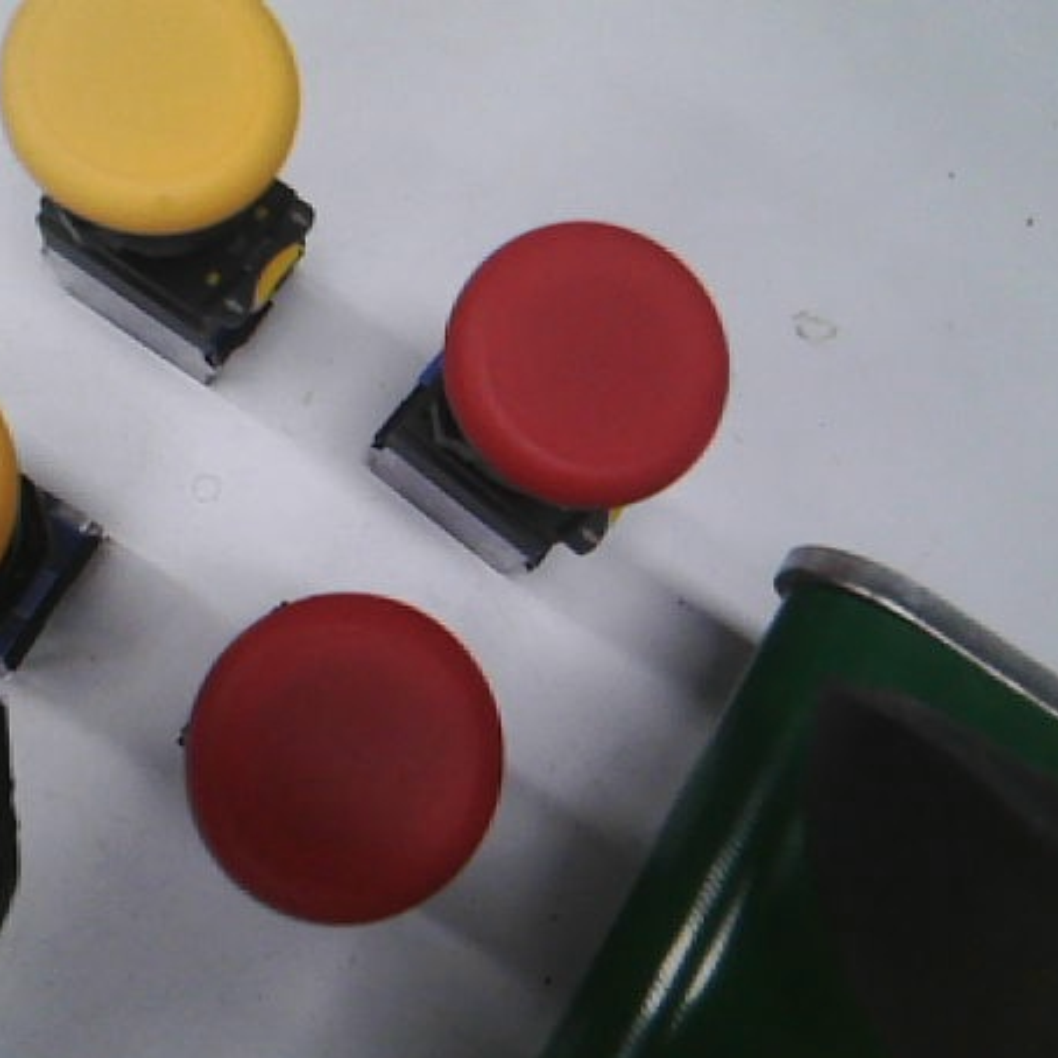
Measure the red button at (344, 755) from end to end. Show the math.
Real span: about 3.8 cm
Edges: (344, 595), (344, 921)
Apparent span = 921 - 595 = 326 px
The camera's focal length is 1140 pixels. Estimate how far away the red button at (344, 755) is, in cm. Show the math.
Distance = focal length * real span / apparent span = 1140 * 3.8 / 326 = 13.3 cm
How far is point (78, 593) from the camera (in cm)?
20.7
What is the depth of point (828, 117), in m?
0.245
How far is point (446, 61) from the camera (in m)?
0.235
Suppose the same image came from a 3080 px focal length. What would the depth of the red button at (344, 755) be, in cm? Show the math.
Distance = focal length * real span / apparent span = 3080 * 3.8 / 326 = 35.9 cm
